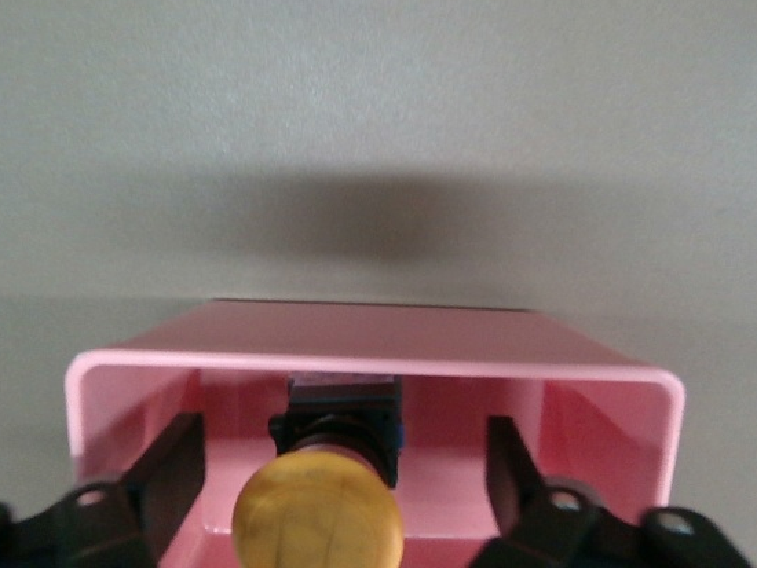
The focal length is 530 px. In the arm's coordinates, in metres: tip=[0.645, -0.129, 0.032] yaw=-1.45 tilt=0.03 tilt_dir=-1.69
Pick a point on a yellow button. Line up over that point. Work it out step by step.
Yellow button: at (315, 520)
Spot straight below the gripper: (349, 433)
Error right in the picture ≈ -0.005 m
Error up in the picture ≈ 0.005 m (as if seen from straight overhead; perspective puts the point's pixel below the landing spot)
Picture right, in the arm's axes = (cos(yaw), sin(yaw)) = (cos(-1.45), sin(-1.45)) = (0.121, -0.993)
Picture up, in the arm's axes = (-sin(yaw), cos(yaw)) = (0.993, 0.121)
Move = error right × picture right + error up × picture up = -0.005 × (0.121, -0.993) + 0.005 × (0.993, 0.121) = (0.004, 0.006) m
Goal = tip + move = (0.645, -0.129) + (0.004, 0.006) = (0.649, -0.123) m
Distance to move = √(0.004² + 0.006²) = 0.007 m
Lined up before moving (within 0.02 m)? 0.007 < 0.02, so yes
